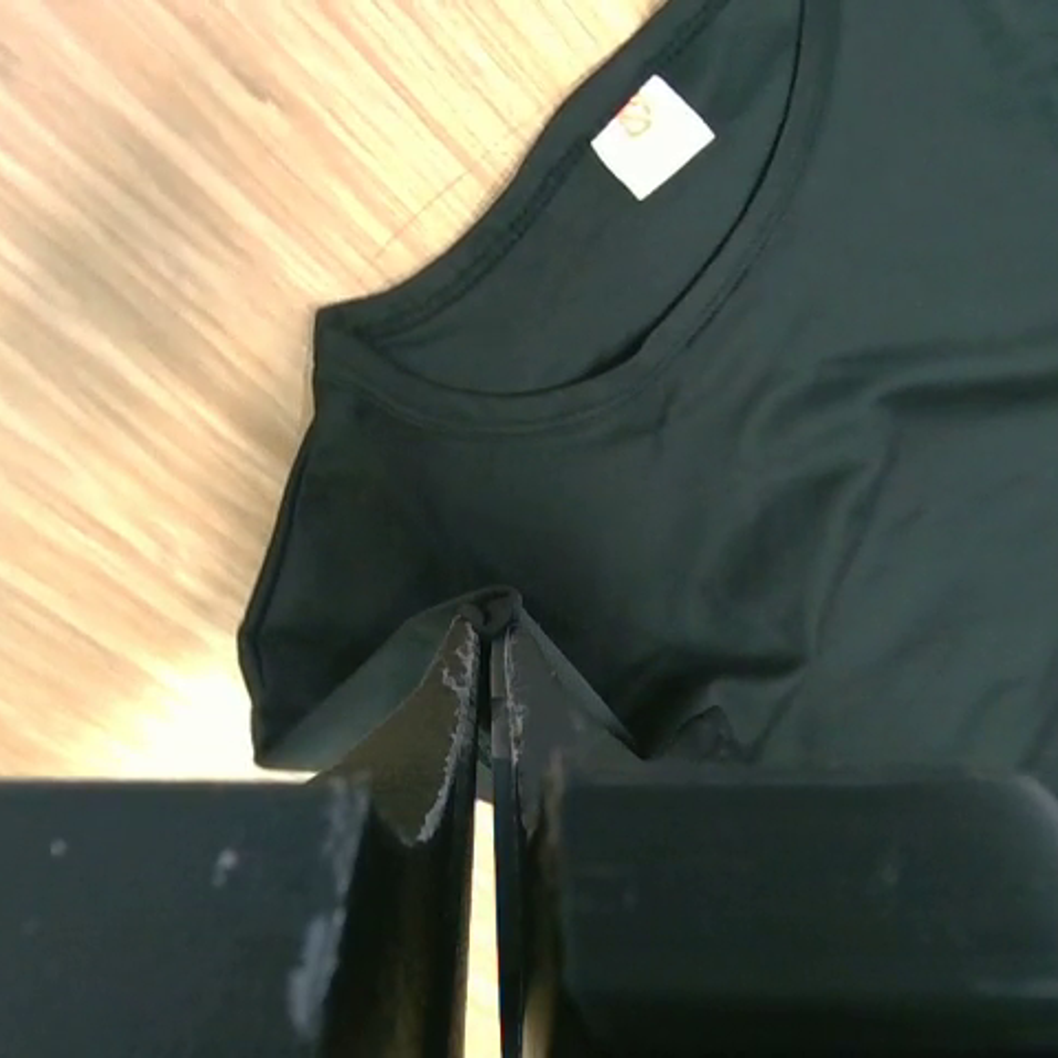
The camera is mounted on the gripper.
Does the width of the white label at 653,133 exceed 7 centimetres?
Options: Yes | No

No

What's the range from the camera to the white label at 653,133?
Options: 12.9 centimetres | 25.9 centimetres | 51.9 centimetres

25.9 centimetres

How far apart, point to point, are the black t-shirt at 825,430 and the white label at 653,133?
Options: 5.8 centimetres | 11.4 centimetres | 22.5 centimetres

11.4 centimetres

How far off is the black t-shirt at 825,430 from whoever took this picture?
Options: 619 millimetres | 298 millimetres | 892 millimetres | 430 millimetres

298 millimetres

